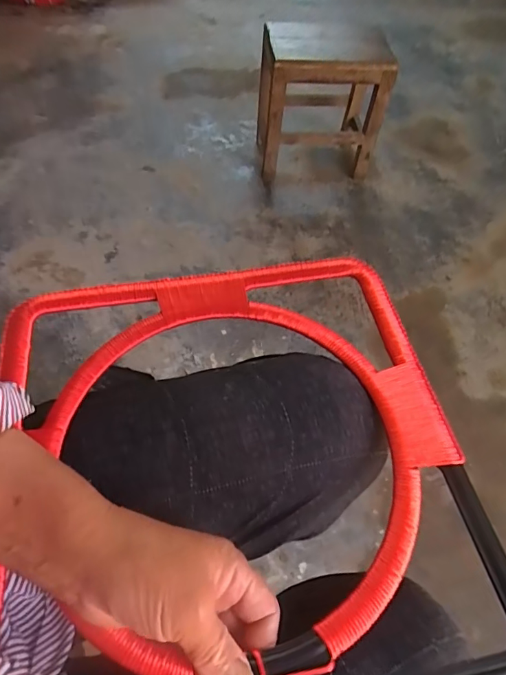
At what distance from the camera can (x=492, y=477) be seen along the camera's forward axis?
28.83 inches

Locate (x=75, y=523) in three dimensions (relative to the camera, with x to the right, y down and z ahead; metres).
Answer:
(-0.097, 0.101, 0.234)

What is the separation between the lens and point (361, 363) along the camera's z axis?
355mm

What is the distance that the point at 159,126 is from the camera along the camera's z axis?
121.6 cm

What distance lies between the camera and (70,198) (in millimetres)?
1041

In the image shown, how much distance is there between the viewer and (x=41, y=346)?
2.690ft

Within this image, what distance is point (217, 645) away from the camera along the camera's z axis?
228 millimetres

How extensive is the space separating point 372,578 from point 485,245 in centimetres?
97.9

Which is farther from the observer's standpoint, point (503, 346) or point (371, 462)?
point (503, 346)

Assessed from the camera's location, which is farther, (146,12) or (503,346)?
(146,12)

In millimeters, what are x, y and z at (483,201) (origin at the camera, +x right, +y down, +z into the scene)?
(601, -356, 1118)

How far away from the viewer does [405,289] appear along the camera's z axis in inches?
37.61

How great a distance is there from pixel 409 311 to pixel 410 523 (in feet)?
2.299

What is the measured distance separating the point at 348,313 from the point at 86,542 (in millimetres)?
756

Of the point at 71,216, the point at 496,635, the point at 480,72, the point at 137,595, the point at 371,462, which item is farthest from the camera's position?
the point at 480,72

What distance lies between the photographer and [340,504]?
1.109 feet

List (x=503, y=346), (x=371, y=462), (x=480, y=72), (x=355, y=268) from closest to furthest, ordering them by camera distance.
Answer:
(x=371, y=462) → (x=355, y=268) → (x=503, y=346) → (x=480, y=72)

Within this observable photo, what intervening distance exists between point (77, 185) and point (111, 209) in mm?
117

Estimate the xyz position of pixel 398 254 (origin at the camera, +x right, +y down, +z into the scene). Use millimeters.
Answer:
(342, -195, 1010)

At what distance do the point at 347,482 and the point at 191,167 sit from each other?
1001 millimetres

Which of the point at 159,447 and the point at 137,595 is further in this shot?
the point at 159,447

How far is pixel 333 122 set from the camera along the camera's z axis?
3.731 ft

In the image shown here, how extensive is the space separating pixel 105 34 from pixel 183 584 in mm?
1841
